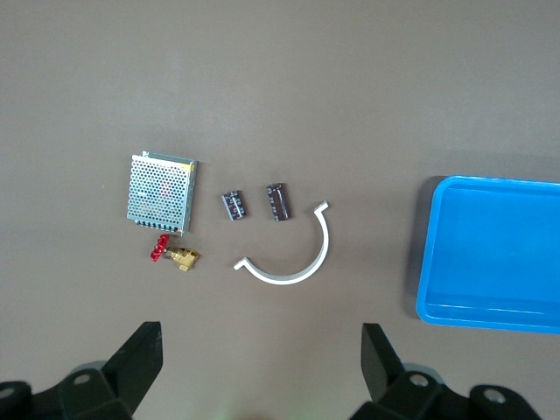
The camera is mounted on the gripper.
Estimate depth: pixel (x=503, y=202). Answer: That's 58.2 centimetres.
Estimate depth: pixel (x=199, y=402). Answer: That's 67.9 centimetres.
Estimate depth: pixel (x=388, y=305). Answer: That's 62.6 centimetres.
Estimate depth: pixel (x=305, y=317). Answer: That's 63.6 centimetres.
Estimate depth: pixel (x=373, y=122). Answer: That's 56.8 centimetres.
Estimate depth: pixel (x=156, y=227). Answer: That's 61.6 centimetres.
